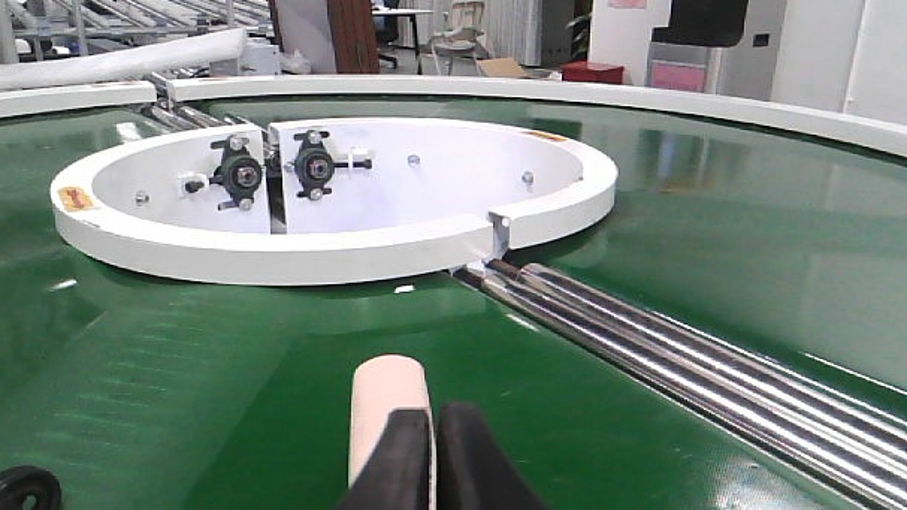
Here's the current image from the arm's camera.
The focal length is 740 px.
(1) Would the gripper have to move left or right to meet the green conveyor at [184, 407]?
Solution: Left.
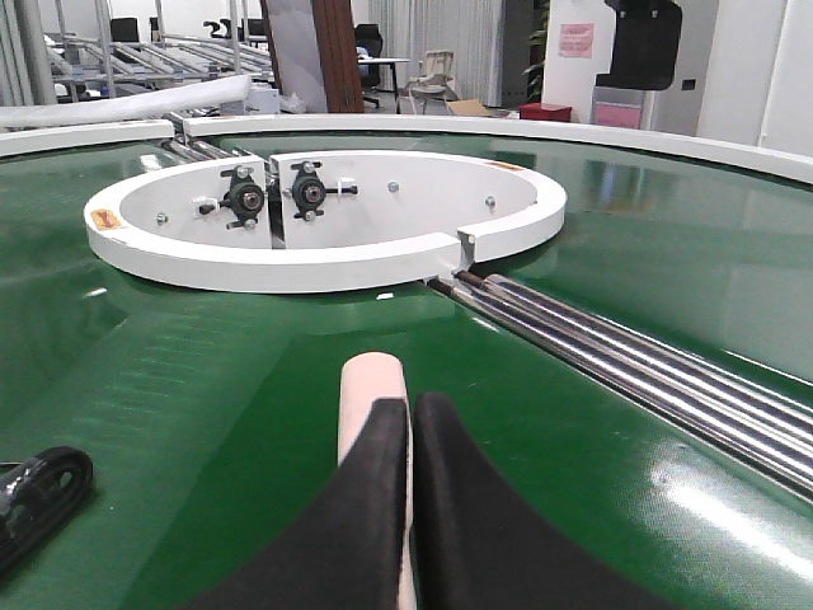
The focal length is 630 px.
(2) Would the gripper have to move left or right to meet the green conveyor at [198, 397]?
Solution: Left.
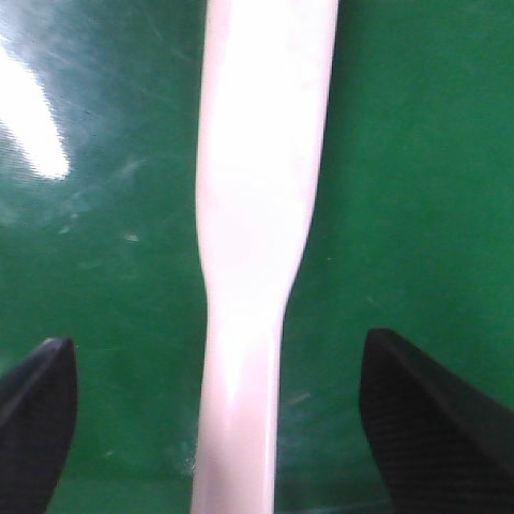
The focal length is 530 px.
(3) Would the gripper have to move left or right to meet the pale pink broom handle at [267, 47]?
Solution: Right.
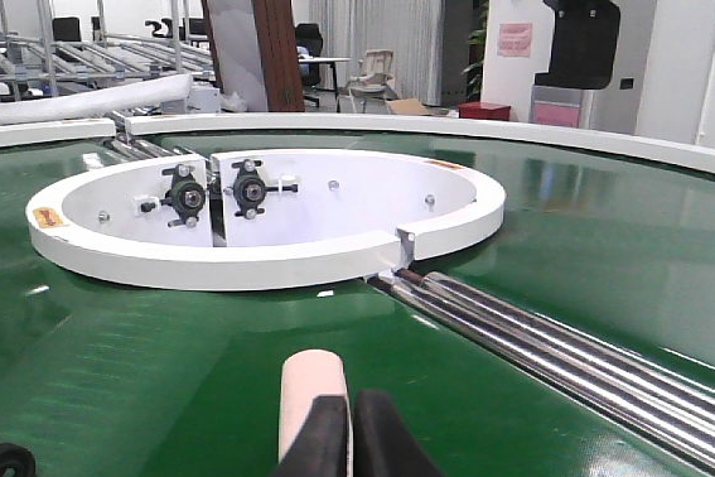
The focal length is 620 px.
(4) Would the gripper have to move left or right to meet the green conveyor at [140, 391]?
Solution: Left.
